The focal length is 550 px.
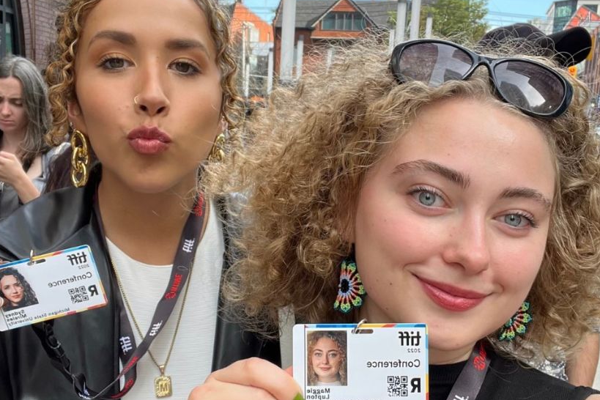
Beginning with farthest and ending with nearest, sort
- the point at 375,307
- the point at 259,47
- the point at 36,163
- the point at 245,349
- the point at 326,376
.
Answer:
the point at 259,47
the point at 36,163
the point at 245,349
the point at 375,307
the point at 326,376

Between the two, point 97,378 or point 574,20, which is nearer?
point 97,378

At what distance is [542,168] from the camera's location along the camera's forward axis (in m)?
1.13

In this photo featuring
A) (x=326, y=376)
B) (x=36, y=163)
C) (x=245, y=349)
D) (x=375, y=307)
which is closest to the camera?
(x=326, y=376)

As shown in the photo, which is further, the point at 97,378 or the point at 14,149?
the point at 14,149

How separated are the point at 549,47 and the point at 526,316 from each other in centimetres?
70

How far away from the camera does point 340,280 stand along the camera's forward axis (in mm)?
1337

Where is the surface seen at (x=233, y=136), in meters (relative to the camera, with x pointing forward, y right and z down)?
(1.74, -0.21, -0.20)

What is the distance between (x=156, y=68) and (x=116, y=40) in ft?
0.41

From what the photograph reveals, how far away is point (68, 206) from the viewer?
59.1 inches

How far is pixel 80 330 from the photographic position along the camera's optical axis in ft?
4.43

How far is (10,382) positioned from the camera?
131 cm

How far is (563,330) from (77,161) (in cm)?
138

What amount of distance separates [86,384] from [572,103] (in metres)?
1.29

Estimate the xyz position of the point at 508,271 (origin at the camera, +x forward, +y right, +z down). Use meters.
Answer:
(1.08, 0.41, 0.14)

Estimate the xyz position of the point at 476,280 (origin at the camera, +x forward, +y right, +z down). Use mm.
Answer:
(1062, 341, 156)

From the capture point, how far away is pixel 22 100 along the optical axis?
10.6 feet

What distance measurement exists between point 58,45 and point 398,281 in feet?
3.90

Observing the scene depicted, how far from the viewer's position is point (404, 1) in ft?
30.5

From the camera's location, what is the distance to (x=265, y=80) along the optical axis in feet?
9.09

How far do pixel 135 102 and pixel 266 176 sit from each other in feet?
1.23

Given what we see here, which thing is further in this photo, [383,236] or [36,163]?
[36,163]

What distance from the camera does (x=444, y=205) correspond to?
43.1 inches
